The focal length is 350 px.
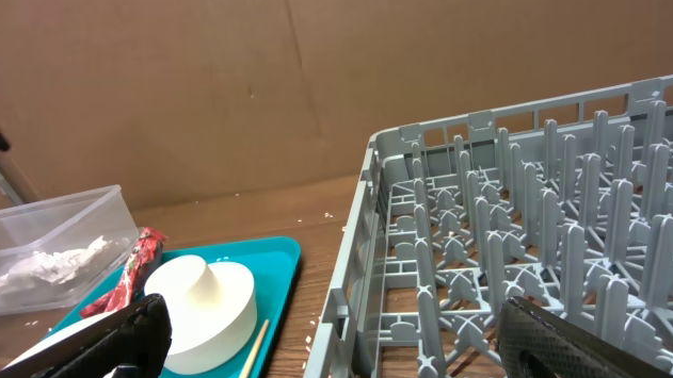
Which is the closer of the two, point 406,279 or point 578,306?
point 578,306

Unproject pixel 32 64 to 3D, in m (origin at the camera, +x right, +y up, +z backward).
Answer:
(-0.583, 0.240, -0.651)

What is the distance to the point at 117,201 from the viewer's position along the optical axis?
1.909ft

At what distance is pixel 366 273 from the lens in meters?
0.300

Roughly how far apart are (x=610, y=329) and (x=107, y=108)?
2.648ft

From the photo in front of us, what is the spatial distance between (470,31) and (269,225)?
42.8 centimetres

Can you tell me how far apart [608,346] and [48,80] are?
889 millimetres

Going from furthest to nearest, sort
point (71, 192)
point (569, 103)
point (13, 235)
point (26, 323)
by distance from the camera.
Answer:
point (71, 192), point (13, 235), point (26, 323), point (569, 103)

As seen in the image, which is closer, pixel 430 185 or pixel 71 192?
pixel 430 185

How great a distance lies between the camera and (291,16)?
1.765 feet

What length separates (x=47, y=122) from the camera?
2.331 ft

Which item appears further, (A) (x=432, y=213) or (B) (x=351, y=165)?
(B) (x=351, y=165)

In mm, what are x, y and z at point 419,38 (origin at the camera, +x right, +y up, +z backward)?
(127, 230, -526)

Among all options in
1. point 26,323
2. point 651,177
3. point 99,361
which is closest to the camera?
point 99,361

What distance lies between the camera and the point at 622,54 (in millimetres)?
497

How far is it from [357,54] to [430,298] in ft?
1.438

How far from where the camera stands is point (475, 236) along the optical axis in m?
0.380

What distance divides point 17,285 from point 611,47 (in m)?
0.917

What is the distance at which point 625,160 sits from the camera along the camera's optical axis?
366mm

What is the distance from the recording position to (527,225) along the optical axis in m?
0.363

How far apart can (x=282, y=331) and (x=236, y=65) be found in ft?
1.464

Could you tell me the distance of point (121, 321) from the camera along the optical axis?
75 millimetres

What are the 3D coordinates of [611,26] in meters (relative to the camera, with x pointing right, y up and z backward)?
(0.386, 0.229, -0.483)
